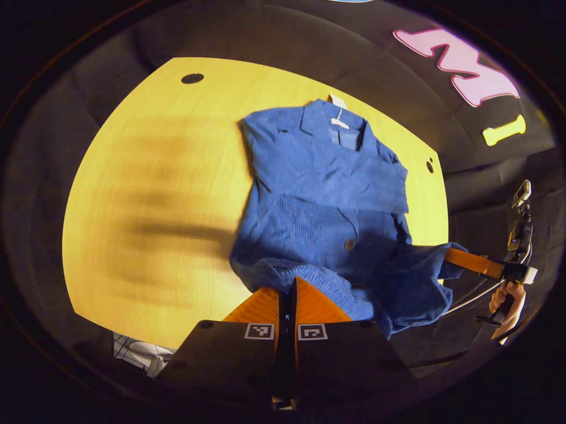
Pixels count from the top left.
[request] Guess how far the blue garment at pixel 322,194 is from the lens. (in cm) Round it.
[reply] 34 cm
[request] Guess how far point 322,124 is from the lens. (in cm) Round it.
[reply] 39 cm
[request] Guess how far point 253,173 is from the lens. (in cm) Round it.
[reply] 33 cm
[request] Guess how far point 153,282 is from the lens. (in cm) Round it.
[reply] 23 cm
